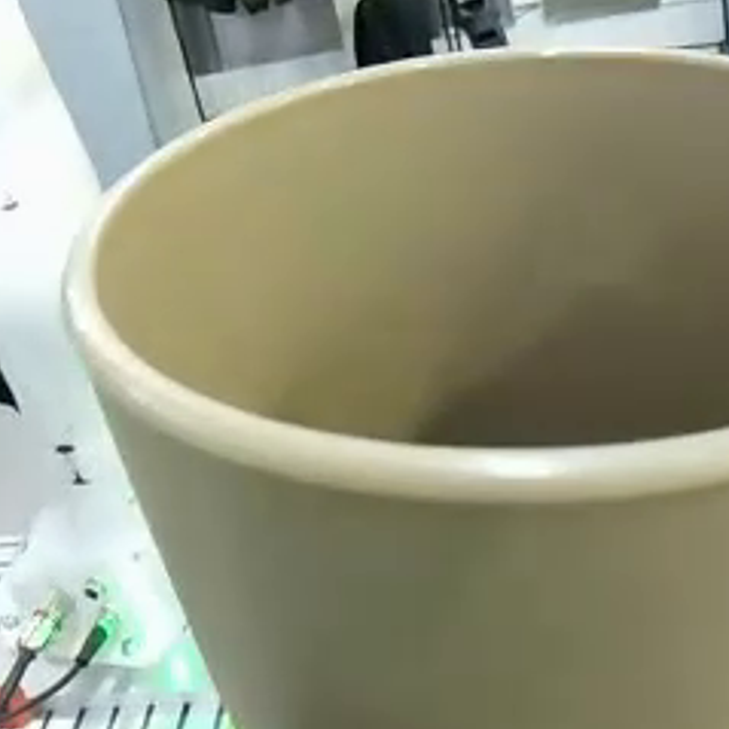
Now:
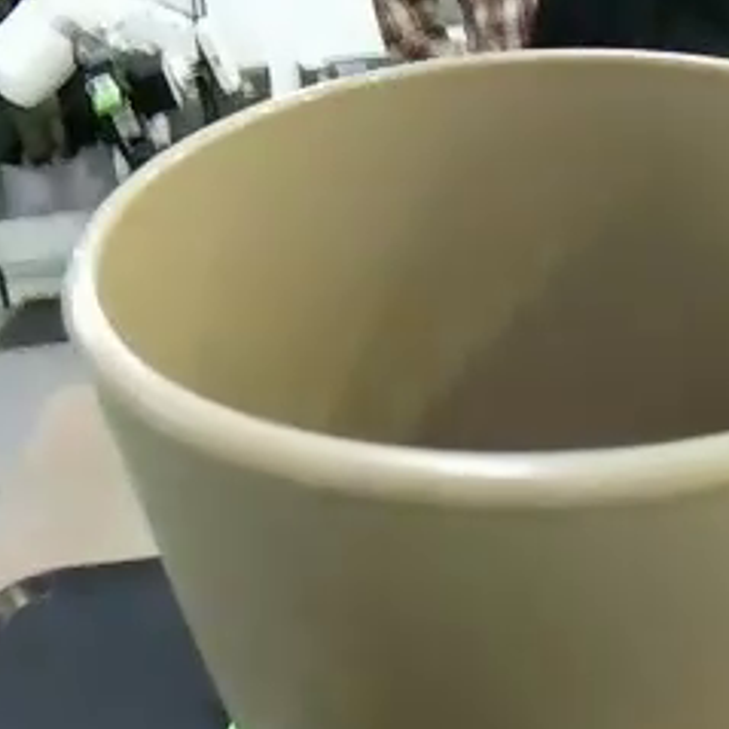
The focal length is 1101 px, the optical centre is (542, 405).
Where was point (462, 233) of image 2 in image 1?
moved
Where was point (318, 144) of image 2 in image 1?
moved
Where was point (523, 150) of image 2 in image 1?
moved
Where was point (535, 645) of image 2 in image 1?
on the gripper
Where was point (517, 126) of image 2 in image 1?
moved
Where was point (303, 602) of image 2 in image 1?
on the gripper
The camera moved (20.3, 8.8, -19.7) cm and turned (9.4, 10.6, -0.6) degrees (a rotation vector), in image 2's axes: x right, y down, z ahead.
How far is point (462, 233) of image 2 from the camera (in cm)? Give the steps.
In image 1: it moved, so can't triangulate
Depth by eye ≈ 12.4 cm
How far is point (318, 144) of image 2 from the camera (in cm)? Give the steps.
In image 1: it moved, so can't triangulate
Depth by eye ≈ 11.1 cm
